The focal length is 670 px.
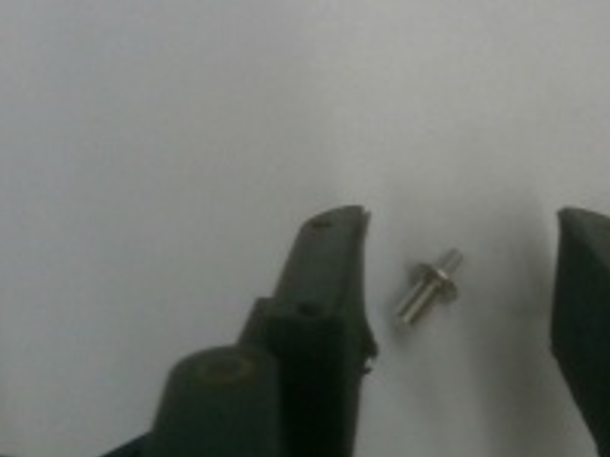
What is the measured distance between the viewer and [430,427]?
0.383ft

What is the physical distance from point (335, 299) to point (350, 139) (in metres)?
0.052

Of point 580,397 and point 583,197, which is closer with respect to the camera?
point 580,397

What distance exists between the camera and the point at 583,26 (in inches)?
4.47

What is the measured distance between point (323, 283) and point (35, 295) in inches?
2.84

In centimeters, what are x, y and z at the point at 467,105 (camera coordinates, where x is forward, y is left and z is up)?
(11.7, -2.9, 2.2)

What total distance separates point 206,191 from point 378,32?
42 mm

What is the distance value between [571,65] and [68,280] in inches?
3.89

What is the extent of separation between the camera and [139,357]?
4.95 inches

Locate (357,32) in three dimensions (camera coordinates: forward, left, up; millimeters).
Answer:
(120, -10, 36)

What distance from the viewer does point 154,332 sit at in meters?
0.125

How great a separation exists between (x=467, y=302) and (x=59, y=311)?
2.90 inches

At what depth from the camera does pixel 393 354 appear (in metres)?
0.118

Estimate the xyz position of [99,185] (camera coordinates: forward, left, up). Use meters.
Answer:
(0.127, 0.037, 0.008)

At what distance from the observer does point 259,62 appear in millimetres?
123

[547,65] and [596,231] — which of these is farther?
[547,65]

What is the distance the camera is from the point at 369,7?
0.393ft

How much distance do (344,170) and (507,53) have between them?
0.118 feet

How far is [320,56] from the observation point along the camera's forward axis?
12.1 cm

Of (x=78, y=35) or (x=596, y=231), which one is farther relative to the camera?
(x=78, y=35)

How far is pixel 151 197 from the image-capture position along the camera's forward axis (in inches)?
4.95
